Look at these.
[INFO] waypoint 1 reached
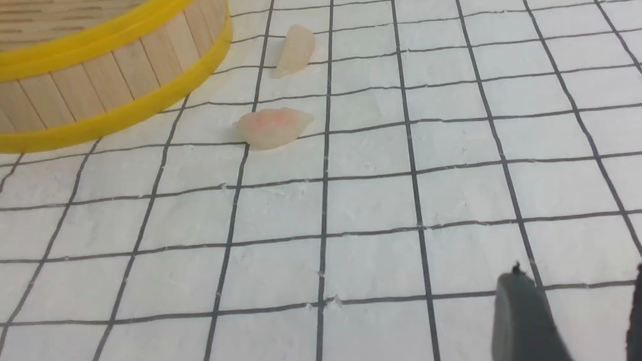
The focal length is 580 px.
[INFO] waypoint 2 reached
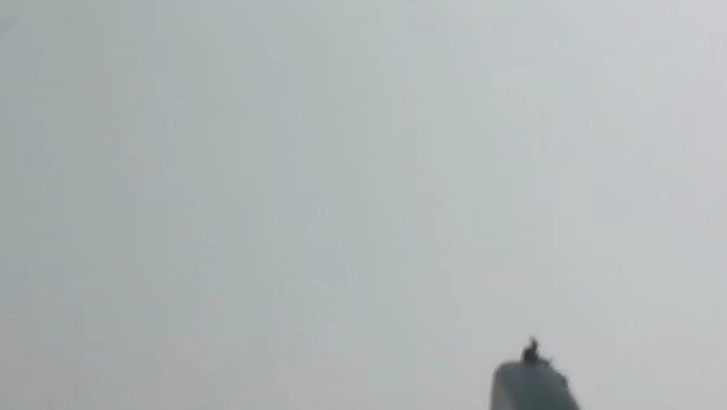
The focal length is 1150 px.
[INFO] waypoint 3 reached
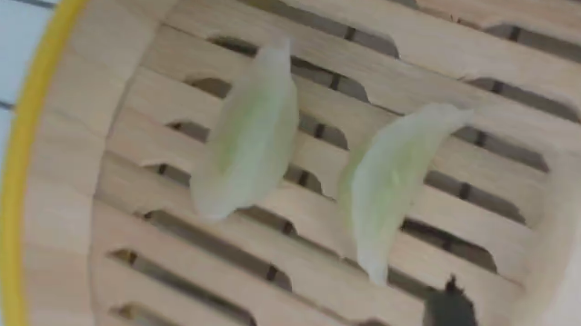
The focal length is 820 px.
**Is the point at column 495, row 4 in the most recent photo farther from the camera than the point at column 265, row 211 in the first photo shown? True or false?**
false

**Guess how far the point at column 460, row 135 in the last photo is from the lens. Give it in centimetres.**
22.4 centimeters

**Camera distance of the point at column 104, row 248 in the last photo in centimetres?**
24.2 centimeters

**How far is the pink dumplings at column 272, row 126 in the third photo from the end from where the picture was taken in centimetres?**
36.7 centimeters

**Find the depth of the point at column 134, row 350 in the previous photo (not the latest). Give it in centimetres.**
44.0 centimeters

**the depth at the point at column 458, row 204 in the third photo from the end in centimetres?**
30.1 centimeters

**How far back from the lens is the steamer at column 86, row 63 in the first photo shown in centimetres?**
36.1 centimeters

